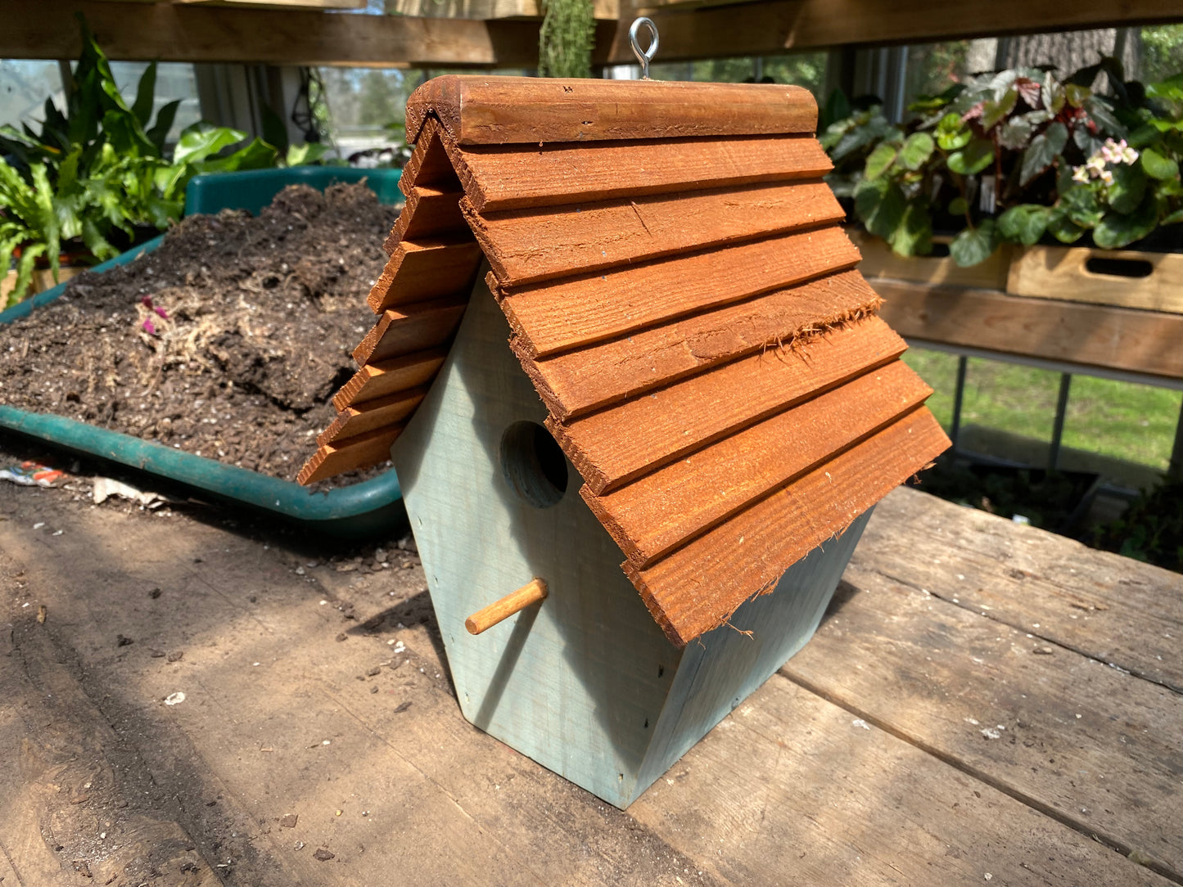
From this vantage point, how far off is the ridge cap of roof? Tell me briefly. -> 39.8 cm.
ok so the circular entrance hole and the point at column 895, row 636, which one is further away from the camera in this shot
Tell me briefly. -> It's the point at column 895, row 636.
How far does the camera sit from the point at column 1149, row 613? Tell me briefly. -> The camera is 55.5 cm from the point at column 1149, row 613.
